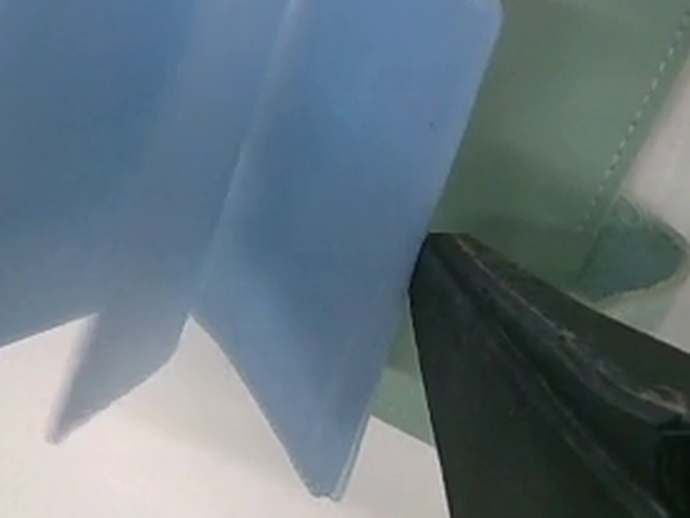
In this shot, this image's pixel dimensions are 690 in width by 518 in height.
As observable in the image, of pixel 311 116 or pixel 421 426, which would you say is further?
pixel 421 426

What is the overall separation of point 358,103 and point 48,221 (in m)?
0.052

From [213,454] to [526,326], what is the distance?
0.141m

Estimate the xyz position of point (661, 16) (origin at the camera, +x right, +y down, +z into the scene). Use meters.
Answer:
(0.054, -0.042, 0.174)

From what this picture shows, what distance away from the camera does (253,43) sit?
0.530ft

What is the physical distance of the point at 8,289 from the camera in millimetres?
153

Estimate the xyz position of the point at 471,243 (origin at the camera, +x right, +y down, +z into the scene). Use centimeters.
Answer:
(1.7, -0.2, 13.7)

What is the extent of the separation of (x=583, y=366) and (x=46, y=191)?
3.44 inches

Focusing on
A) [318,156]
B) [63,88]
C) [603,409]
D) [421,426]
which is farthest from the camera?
[421,426]

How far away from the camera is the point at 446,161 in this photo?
0.467 feet

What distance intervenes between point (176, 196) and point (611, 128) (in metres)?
0.078

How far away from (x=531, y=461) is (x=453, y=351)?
1.15 inches

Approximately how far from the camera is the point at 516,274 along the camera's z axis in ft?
0.404

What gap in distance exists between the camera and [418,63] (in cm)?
14.4

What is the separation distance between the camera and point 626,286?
0.191 metres

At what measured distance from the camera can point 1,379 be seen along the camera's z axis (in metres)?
0.239

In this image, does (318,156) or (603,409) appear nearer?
(603,409)

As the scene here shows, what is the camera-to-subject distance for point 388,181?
15.0 centimetres

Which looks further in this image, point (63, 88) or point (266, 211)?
point (266, 211)

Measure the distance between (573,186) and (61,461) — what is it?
141 millimetres

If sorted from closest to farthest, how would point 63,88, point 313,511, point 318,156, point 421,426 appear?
point 63,88 → point 318,156 → point 421,426 → point 313,511

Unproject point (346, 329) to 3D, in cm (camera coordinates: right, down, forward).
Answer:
(0.0, 1.1, 16.1)

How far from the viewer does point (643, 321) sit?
194mm
